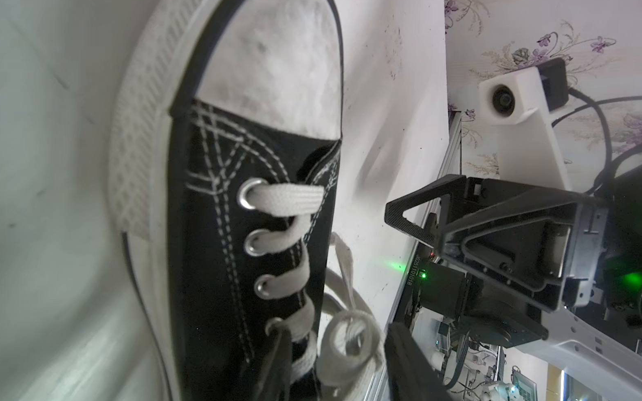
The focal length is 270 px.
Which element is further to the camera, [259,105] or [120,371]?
[120,371]

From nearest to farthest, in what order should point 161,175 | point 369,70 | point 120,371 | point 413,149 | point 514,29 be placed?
point 161,175 → point 120,371 → point 369,70 → point 413,149 → point 514,29

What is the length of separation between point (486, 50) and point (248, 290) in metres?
0.513

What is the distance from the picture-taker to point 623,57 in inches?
13.43

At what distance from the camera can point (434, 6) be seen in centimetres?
28.3

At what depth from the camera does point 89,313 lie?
8.6cm

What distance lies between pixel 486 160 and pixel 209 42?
2.156 feet

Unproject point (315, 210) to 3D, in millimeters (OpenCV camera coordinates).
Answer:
(-2, 3, 99)

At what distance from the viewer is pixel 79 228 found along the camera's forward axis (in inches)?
3.07

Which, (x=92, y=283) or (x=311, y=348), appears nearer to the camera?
(x=92, y=283)

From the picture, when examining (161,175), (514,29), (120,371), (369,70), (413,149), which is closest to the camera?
(161,175)

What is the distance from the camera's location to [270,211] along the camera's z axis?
0.272ft

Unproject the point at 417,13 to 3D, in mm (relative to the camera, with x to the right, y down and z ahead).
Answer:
(94, -170, 249)

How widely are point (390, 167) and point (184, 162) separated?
21.9cm

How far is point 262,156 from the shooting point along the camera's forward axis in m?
0.077

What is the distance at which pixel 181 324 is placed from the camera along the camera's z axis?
0.079 metres

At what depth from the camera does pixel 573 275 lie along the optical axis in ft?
0.517

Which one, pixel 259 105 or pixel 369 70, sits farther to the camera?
pixel 369 70

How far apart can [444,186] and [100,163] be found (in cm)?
21.6

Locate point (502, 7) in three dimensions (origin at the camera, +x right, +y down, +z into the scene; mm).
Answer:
(266, -264, 366)

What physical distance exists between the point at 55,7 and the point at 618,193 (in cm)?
31.3

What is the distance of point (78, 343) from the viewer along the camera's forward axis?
86 millimetres

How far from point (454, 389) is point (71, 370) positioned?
1.204 m
